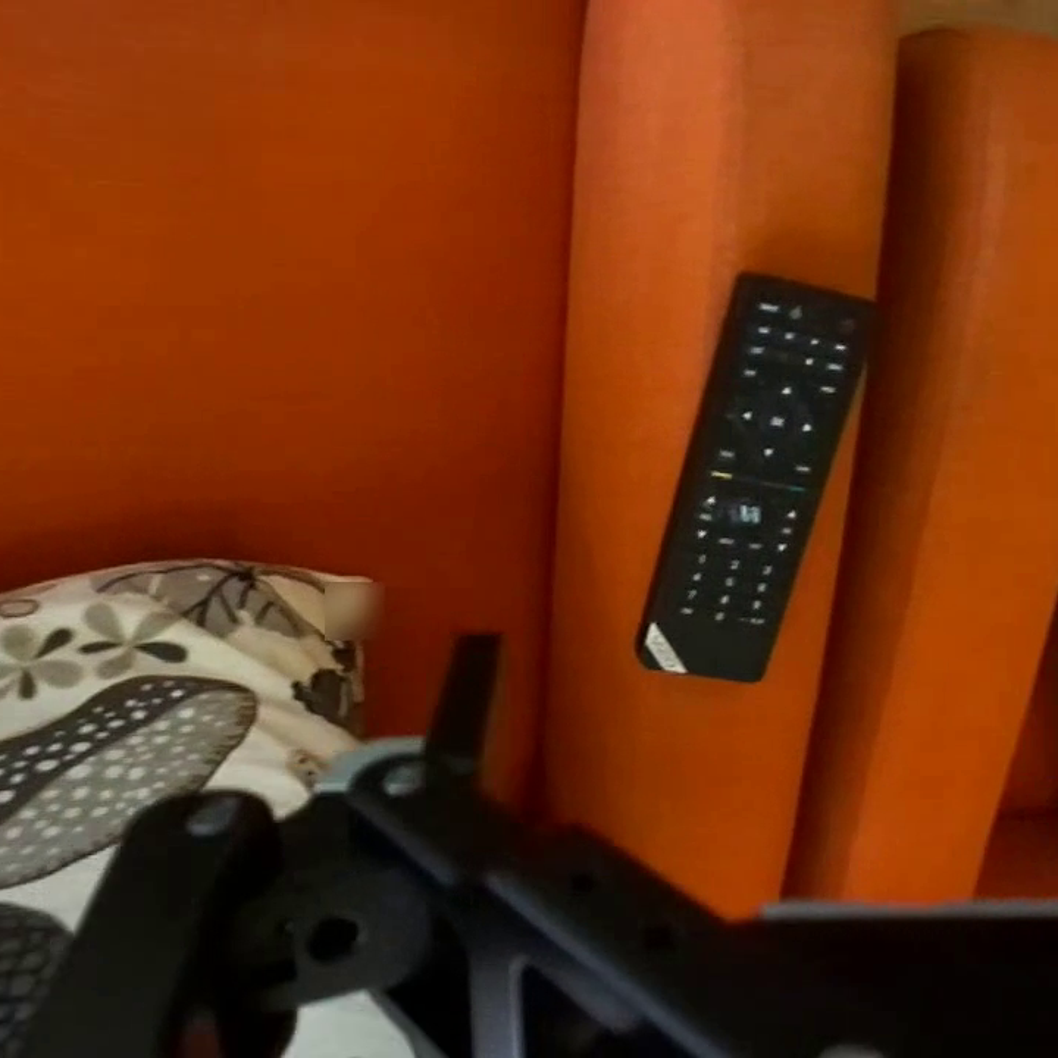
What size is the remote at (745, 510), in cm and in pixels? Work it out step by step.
Physical span ~ 16.0 cm
Edge pixels: (699, 675), (808, 287)
Span in pixels = sqrt((808 - 699)**2 + (675 - 287)**2) = 403 px
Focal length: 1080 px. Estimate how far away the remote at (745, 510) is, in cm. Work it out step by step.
Depth = focal length * physical span / span in pixels = 1080 * 16.0 / 403 = 42.9 cm
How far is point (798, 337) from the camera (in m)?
0.404
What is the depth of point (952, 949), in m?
0.091
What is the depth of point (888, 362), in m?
0.484
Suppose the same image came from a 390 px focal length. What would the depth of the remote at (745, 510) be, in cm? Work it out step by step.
Depth = focal length * physical span / span in pixels = 390 * 16.0 / 403 = 15.5 cm
